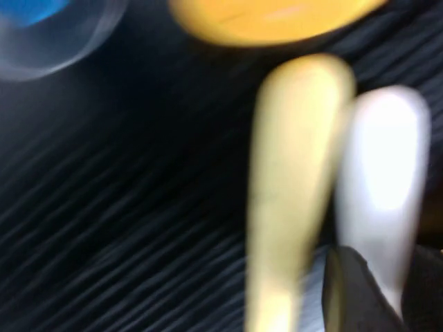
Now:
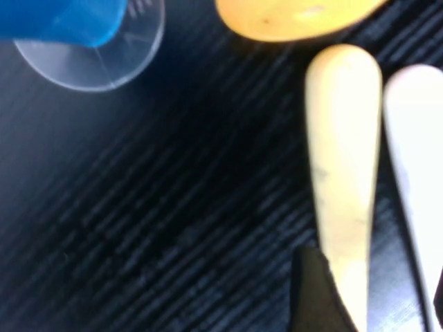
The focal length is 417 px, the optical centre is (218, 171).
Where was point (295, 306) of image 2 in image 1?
on the gripper
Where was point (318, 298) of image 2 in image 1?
on the gripper
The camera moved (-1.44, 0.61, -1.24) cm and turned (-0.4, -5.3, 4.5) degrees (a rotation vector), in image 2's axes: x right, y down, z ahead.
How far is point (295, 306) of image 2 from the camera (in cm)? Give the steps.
In image 1: it moves with the camera, so can't triangulate
Depth: about 8.2 cm
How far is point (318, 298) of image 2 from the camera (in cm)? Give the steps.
In image 1: it moves with the camera, so can't triangulate
Depth: about 8.4 cm
